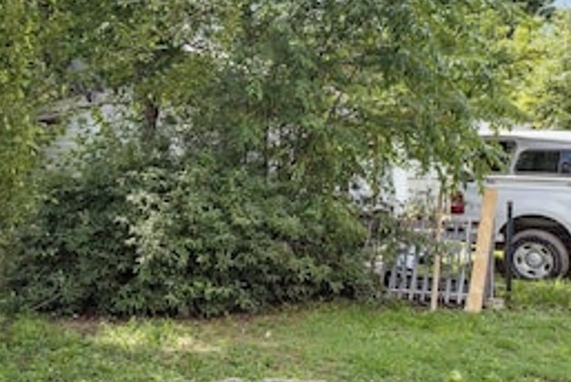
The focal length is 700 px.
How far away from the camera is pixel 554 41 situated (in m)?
17.8

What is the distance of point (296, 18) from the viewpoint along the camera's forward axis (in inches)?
262

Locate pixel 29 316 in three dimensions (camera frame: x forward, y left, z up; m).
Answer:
(5.56, 2.11, -1.03)

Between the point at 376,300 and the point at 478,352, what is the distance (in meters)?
1.78

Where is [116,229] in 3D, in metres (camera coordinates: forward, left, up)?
(5.89, 1.46, -0.33)

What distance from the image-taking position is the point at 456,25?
6.90 m

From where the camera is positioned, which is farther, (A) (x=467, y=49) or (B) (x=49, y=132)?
(A) (x=467, y=49)

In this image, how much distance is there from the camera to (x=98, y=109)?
249 inches

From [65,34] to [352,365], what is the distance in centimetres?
330

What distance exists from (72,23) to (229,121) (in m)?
1.80

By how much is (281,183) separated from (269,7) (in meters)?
1.66

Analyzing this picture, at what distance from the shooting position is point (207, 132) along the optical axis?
6716mm

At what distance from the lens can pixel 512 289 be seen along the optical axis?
7234 millimetres

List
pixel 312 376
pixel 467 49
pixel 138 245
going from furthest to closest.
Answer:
pixel 467 49 → pixel 138 245 → pixel 312 376

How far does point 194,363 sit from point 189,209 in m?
1.65

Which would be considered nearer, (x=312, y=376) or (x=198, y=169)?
(x=312, y=376)

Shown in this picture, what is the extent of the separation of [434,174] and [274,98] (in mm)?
1867

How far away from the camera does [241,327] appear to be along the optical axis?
18.6 feet

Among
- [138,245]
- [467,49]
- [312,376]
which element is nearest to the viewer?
[312,376]

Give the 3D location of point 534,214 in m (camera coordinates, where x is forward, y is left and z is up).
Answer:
(8.09, -2.67, -0.25)

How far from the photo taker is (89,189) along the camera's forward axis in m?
6.11

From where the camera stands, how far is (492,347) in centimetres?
519

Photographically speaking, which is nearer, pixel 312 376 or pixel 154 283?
pixel 312 376
